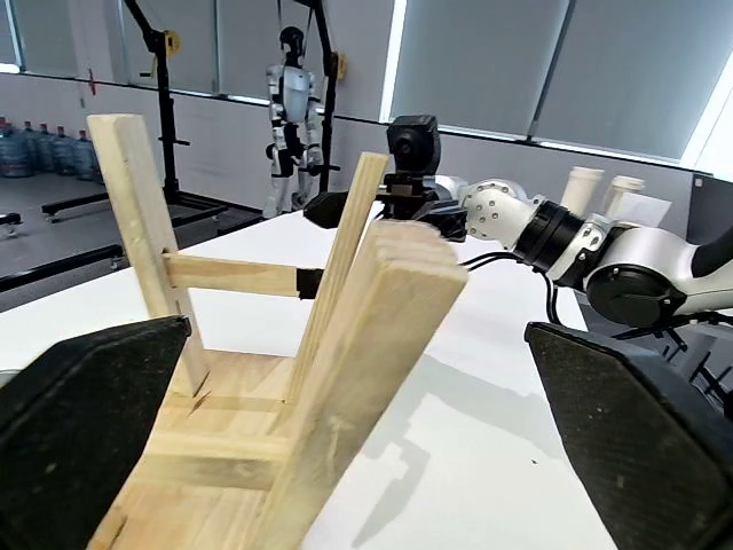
* **the spot at pixel (x=401, y=241) distance from lens:** 0.091 m
* **the spot at pixel (x=504, y=431) depth estimate:** 0.345 m
* **the spot at pixel (x=536, y=346) camera distance:** 0.089 m
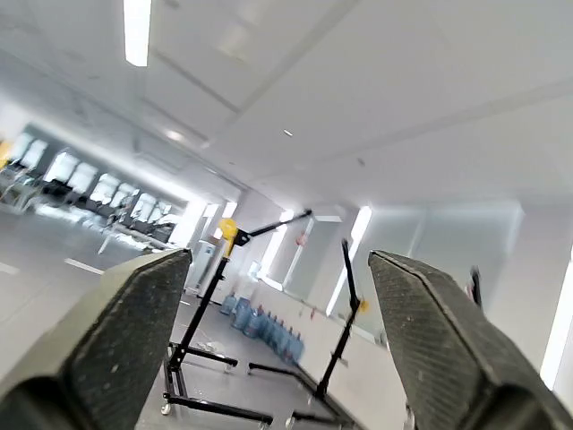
* **the spot at pixel (x=141, y=339) distance from lens:** 0.071 m
* **the spot at pixel (x=120, y=333) depth estimate:** 0.065 m
* **the spot at pixel (x=436, y=394) camera distance:** 0.066 m
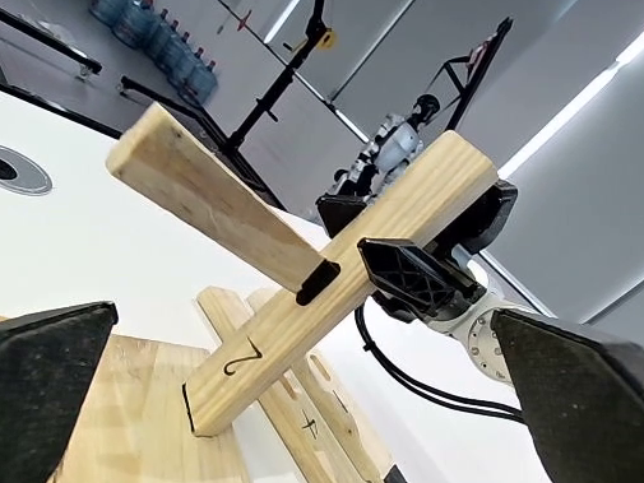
* **the spot at pixel (x=346, y=264) distance from lens:** 0.229 m
* **the spot at pixel (x=120, y=277) depth estimate:** 0.299 m
* **the spot at pixel (x=77, y=224) camera distance:** 0.312 m
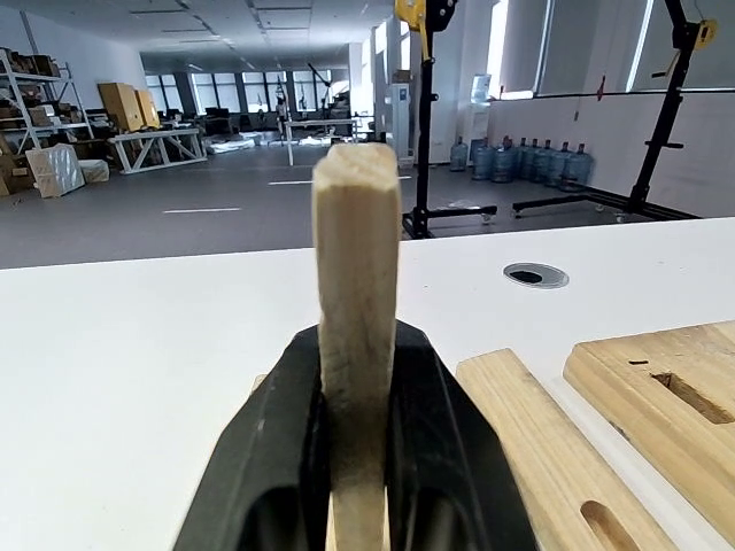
* **the spot at pixel (x=608, y=380) distance from lens:** 0.173 m
* **the spot at pixel (x=532, y=395) depth estimate:** 0.159 m
* **the spot at pixel (x=186, y=296) camera distance:** 0.282 m
